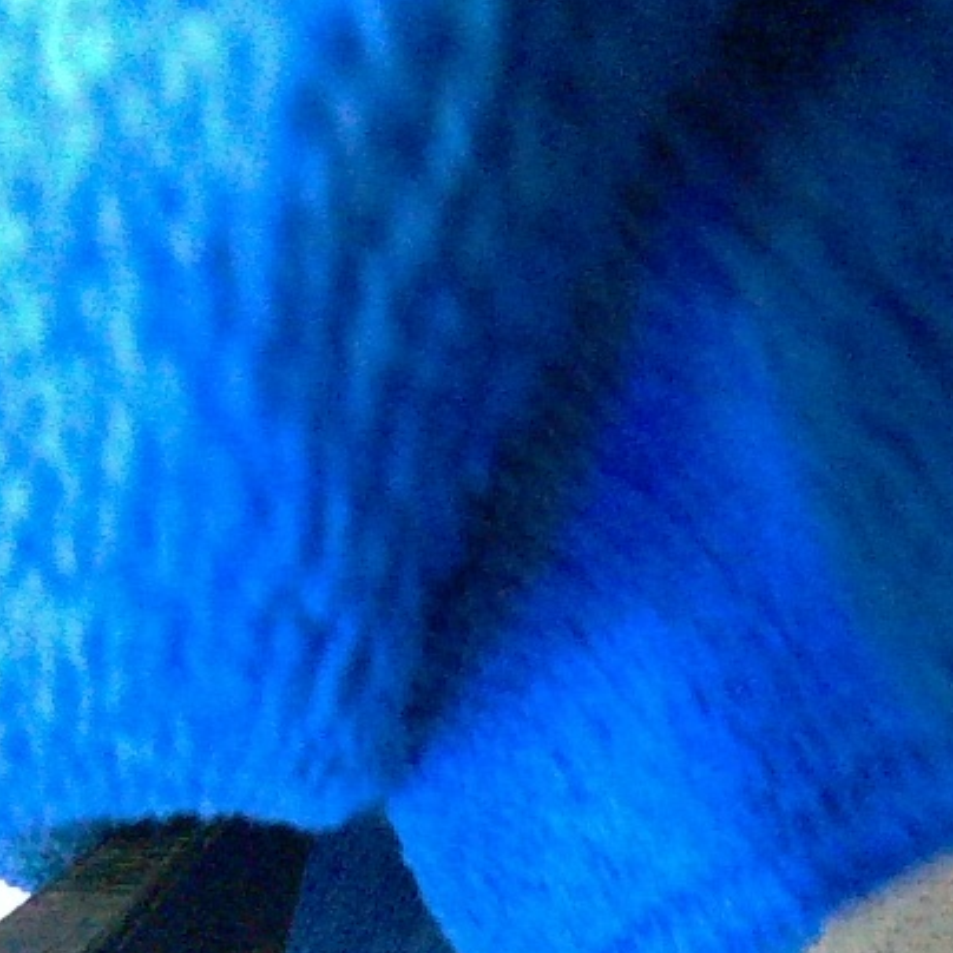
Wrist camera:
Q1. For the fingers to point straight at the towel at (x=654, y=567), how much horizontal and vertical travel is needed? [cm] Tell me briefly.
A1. Translate 0.5 cm to the left and 3.7 cm up.

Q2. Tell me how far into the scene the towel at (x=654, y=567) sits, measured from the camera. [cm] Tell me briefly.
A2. Roughly 6.1 cm from the viewpoint.

